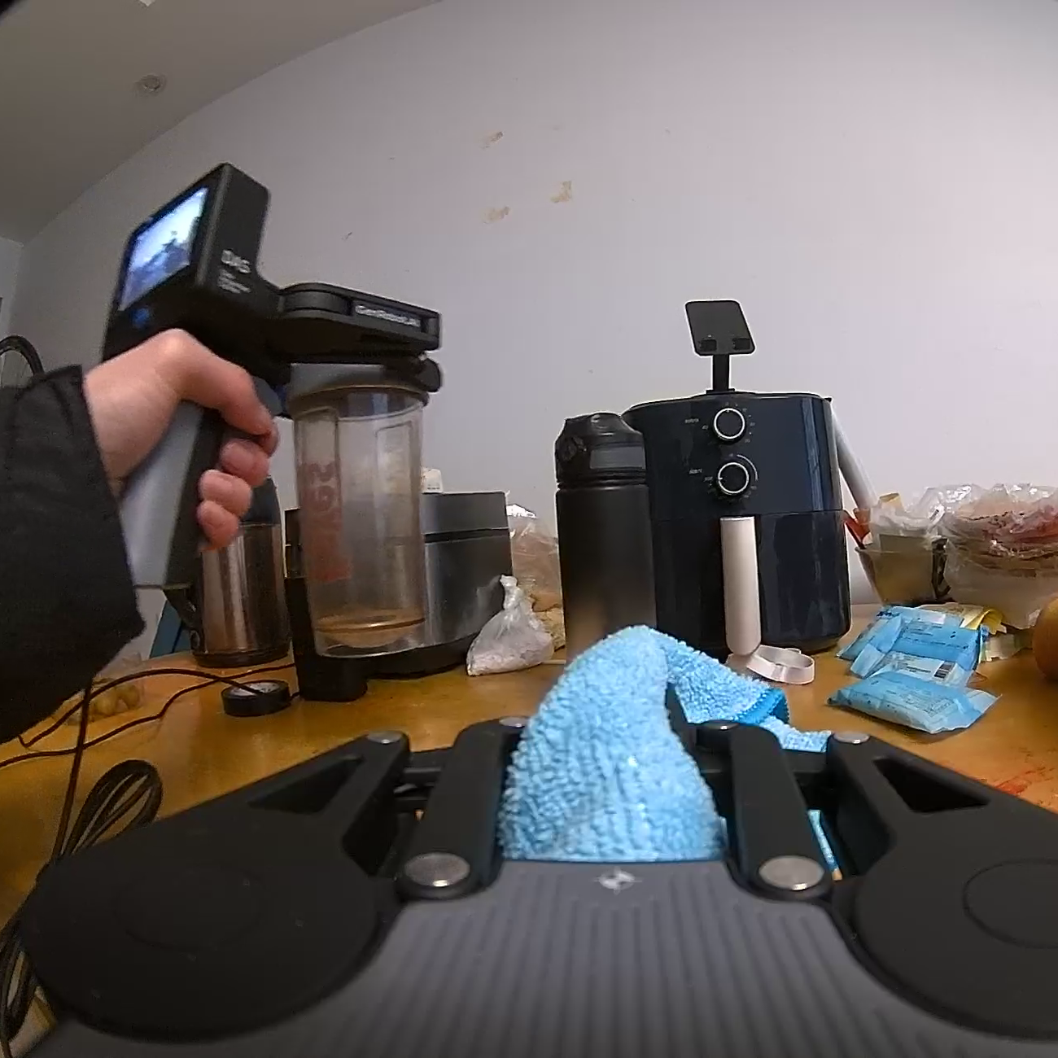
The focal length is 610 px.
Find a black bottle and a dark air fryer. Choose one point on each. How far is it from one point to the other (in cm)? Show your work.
Black bottle: at (605, 530), depth ≈ 45.6 cm
Dark air fryer: at (747, 522), depth ≈ 57.4 cm
Gap in the image plane ≈ 13.6 cm
Depth gap = 57.4 - 45.6 = 11.8 cm
Distance = sqrt(gap in the image plane^2 + depth gap^2) = sqrt(13.6^2 + 11.8^2) = 18.0 cm
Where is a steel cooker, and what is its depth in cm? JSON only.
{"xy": [462, 562], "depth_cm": 68.1}
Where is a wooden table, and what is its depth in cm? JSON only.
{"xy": [1024, 774], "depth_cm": 28.5}
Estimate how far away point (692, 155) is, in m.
1.038
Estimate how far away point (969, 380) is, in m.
0.980
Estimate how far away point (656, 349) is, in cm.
107.8
